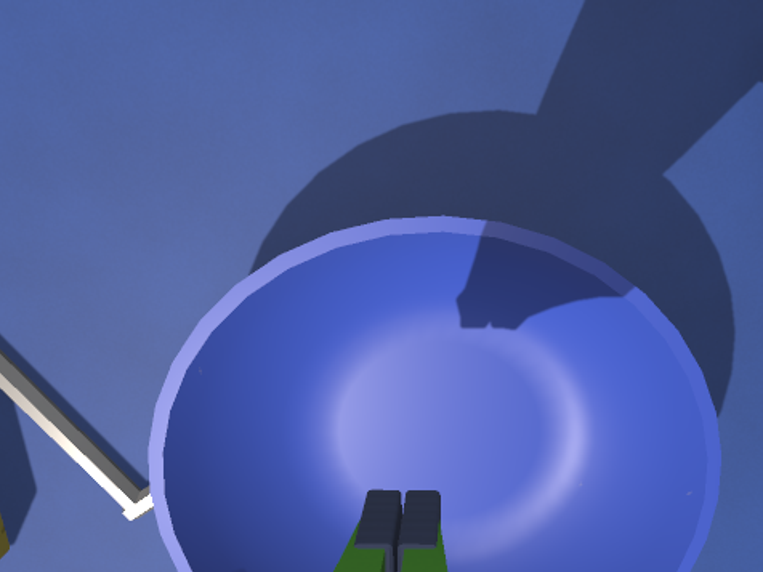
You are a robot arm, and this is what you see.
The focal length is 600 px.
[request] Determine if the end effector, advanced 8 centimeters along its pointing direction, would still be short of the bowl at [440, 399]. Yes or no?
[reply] No.
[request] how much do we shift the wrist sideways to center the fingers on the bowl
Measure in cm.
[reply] 0.5 centimeters to the right.
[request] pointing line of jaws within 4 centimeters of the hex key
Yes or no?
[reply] No.
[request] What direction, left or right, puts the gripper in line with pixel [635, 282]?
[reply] Right.
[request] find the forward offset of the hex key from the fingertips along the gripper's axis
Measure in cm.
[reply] About 3.9 centimeters.
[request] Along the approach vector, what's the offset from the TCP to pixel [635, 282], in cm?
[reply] About 4.6 centimeters.
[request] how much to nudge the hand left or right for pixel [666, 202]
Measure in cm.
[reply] 5.8 centimeters to the right.
